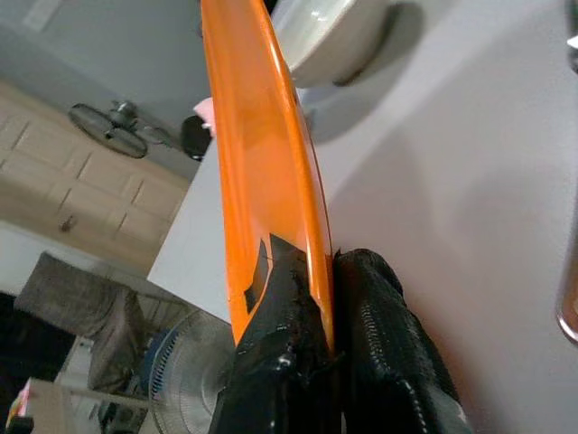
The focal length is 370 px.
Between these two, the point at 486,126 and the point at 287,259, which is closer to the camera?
the point at 287,259

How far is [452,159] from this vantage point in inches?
7.94

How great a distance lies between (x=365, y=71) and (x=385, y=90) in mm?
48

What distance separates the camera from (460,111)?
0.21m

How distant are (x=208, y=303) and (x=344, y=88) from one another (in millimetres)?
262

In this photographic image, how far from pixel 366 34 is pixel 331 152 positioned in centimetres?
9.8

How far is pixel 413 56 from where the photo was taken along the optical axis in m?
0.27

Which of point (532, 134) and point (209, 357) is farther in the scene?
point (209, 357)

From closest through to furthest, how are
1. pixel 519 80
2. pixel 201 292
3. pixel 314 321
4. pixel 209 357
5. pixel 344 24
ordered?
pixel 314 321, pixel 519 80, pixel 344 24, pixel 201 292, pixel 209 357

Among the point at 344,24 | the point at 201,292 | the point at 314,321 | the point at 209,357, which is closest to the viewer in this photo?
the point at 314,321

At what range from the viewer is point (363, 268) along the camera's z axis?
0.260ft

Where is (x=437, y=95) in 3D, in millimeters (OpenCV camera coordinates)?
(95, -76, 233)

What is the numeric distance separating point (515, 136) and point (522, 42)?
0.06 metres

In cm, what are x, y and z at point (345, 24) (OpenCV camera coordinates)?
(4.2, -14.2, 27.3)

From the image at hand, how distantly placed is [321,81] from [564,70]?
0.602 feet

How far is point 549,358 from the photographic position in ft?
0.42

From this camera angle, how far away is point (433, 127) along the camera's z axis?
0.22 m

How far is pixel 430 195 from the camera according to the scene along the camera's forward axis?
203 mm

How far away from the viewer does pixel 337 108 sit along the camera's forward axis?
33.0 centimetres

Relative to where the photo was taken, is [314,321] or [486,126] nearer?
[314,321]

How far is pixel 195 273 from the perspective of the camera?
47.0cm

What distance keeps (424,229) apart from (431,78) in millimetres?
114

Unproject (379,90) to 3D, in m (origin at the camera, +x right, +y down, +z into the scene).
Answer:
(0.072, -0.097, 0.289)
